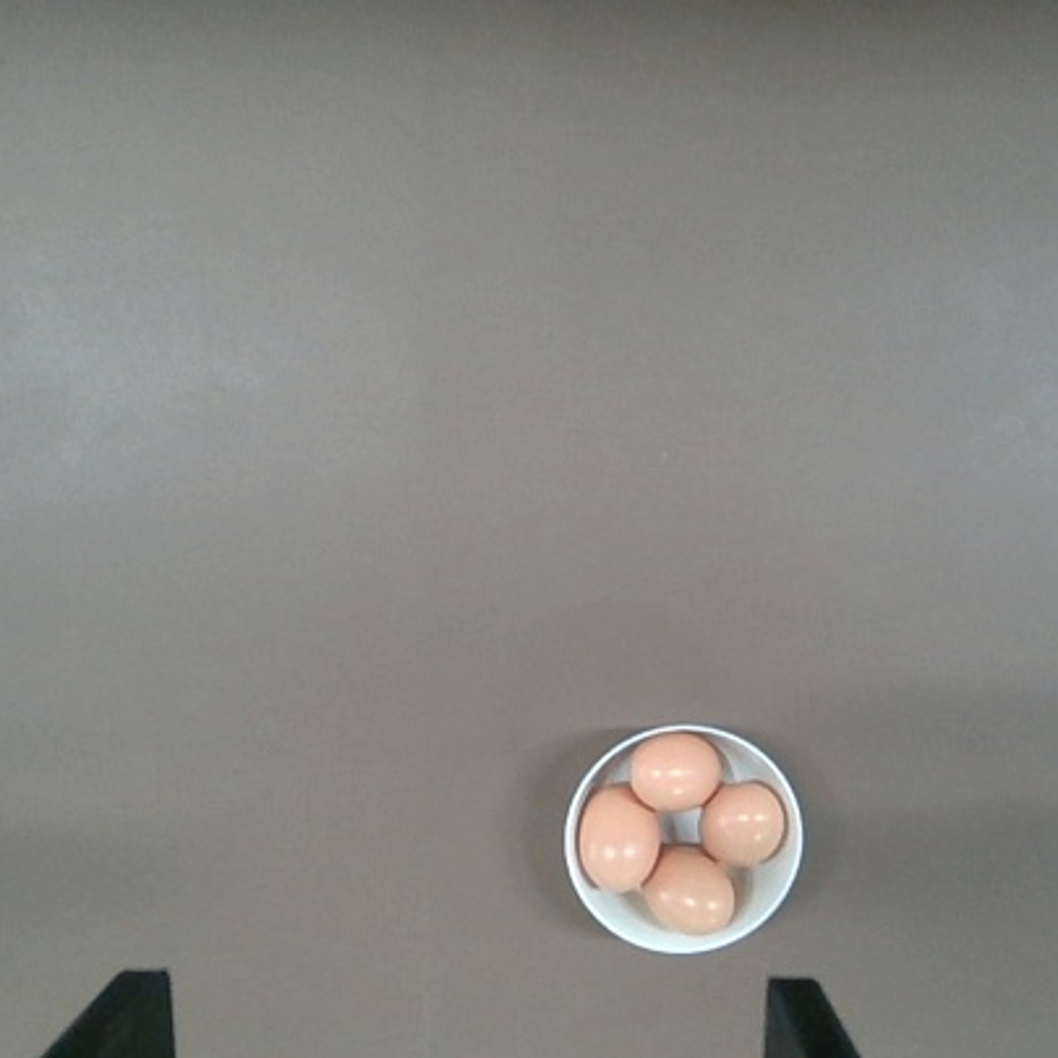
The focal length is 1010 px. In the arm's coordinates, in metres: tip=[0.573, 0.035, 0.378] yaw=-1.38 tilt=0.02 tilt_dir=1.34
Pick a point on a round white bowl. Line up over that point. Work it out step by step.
Round white bowl: at (612, 910)
Where the gripper would land: (529, 666)
Gap right in the picture ≈ 0.041 m
Gap up in the picture ≈ -0.121 m
Picture right, in the arm's axes = (cos(yaw), sin(yaw)) = (cos(-1.38), sin(-1.38)) = (0.190, -0.982)
Picture up, in the arm's axes = (-sin(yaw), cos(yaw)) = (0.982, 0.190)
Move = gap right × picture right + gap up × picture up = 0.041 × (0.190, -0.982) + (-0.121) × (0.982, 0.190) = (-0.111, -0.063) m
New position = tip + move = (0.573, 0.035) + (-0.111, -0.063) = (0.462, -0.028) m
Length of the move = √((-0.111)² + (-0.063)²) = 0.128 m
Already lined up (within 0.02 m)? 0.128 ≥ 0.02, so no
